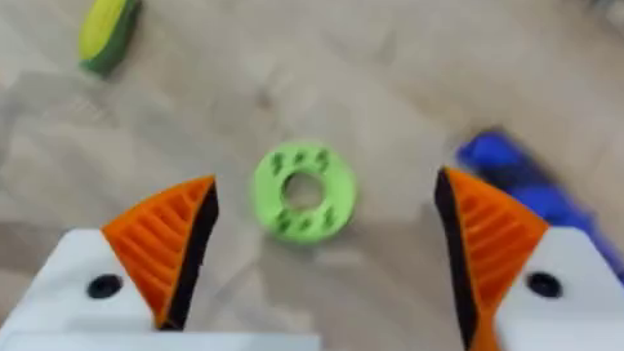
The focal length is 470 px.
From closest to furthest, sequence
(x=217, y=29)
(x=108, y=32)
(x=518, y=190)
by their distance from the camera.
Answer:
(x=518, y=190), (x=108, y=32), (x=217, y=29)

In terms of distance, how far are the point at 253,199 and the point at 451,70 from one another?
0.214 m

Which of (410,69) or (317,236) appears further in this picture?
(410,69)

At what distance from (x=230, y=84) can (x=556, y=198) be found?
0.964ft

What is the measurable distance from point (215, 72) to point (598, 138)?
34.9 centimetres

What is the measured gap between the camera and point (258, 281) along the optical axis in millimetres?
414

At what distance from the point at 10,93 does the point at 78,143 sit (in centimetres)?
8.1

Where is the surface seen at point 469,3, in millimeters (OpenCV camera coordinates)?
(148, -161, 436)

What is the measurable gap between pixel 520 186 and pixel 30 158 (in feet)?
1.404

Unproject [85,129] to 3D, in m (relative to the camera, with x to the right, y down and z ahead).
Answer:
(-0.207, -0.042, 0.429)

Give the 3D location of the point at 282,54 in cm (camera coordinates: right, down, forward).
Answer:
(-2.7, -11.2, 43.3)

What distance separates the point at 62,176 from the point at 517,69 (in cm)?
42.5

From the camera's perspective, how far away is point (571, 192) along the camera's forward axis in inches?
16.27

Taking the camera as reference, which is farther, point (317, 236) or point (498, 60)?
point (498, 60)

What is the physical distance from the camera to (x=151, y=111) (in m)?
0.429

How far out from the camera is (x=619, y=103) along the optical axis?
42.2 centimetres

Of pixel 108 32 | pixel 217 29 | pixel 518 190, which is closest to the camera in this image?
pixel 518 190

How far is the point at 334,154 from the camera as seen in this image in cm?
40.3

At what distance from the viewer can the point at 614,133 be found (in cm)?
41.9

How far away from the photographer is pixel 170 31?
0.437 metres

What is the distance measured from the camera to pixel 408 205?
41.6cm

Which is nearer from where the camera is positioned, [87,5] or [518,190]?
[518,190]

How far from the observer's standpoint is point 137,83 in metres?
0.432
